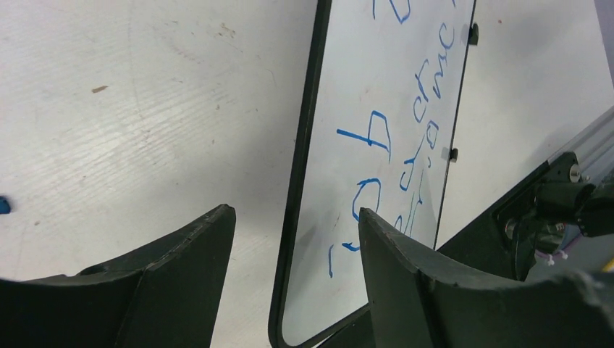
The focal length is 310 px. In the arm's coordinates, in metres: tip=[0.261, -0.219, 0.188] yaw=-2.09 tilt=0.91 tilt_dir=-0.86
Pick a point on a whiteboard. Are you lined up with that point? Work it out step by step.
Whiteboard: at (382, 115)
Going straight down, the gripper lands at: (294, 213)
Offset right in the image: about 0.075 m
Offset up in the image: about 0.056 m
Image right, in the arm's axes = (cos(yaw), sin(yaw)) = (cos(-2.09), sin(-2.09)) = (-0.496, -0.868)
Image up, in the arm's axes = (-sin(yaw), cos(yaw)) = (0.868, -0.496)
Move = offset right * image right + offset up * image up = 0.075 * (-0.496, -0.868) + 0.056 * (0.868, -0.496) = (0.011, -0.093) m
New position = tip + move = (0.261, -0.219) + (0.011, -0.093) = (0.272, -0.312) m
Distance to move = sqrt(0.011^2 + (-0.093)^2) = 0.094 m
Lined up (within 0.02 m)? 0.094 >= 0.02, so no
